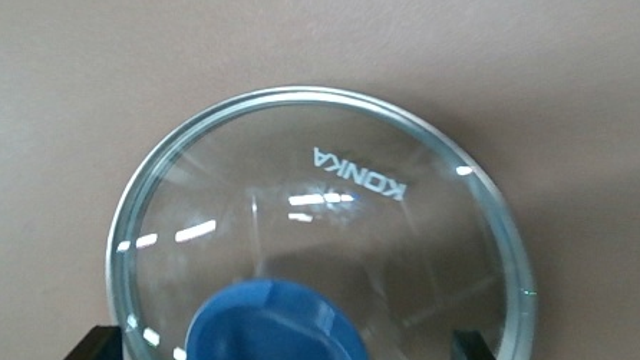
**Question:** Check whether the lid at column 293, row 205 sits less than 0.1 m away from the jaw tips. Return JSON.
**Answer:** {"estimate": true}

